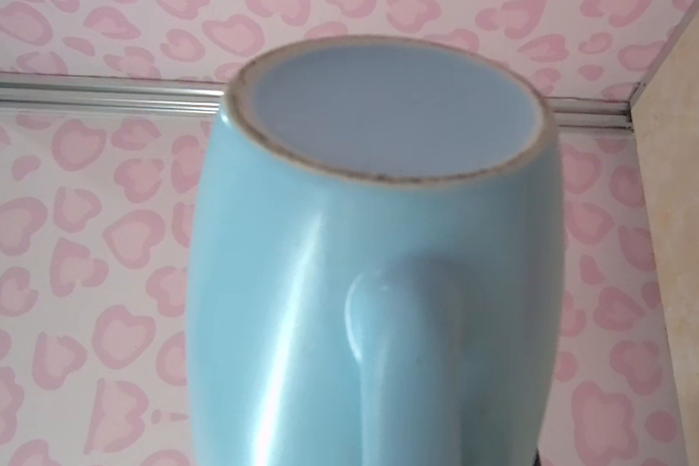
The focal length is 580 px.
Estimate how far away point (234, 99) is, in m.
0.096
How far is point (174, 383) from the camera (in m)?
0.681
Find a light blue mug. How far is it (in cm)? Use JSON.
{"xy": [374, 271], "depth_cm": 8.6}
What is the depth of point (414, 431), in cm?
7.7
